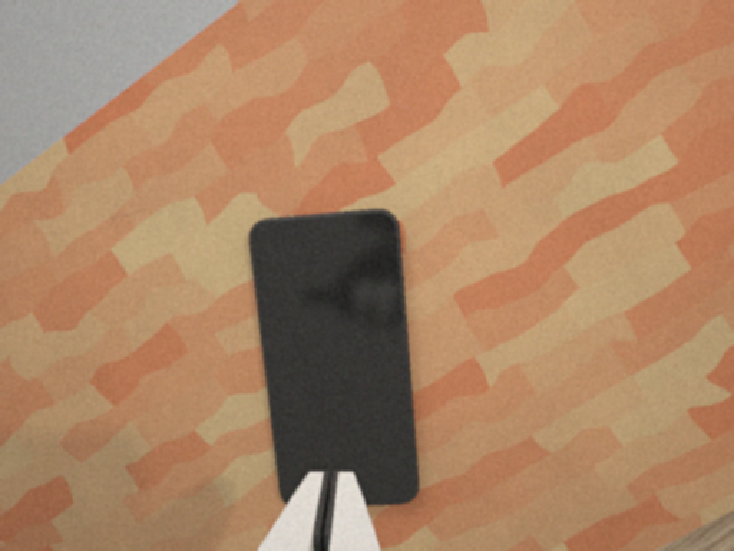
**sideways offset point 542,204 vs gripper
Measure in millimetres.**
90 millimetres right or so.

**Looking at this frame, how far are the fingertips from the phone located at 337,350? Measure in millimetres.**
I estimate 104 millimetres.

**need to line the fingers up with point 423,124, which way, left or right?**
Right, that's it.

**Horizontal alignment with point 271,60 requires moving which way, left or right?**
Left for point 271,60.

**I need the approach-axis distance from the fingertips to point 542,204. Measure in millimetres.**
Estimated 107 millimetres.

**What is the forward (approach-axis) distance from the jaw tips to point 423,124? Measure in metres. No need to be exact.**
Around 0.11 metres to go.

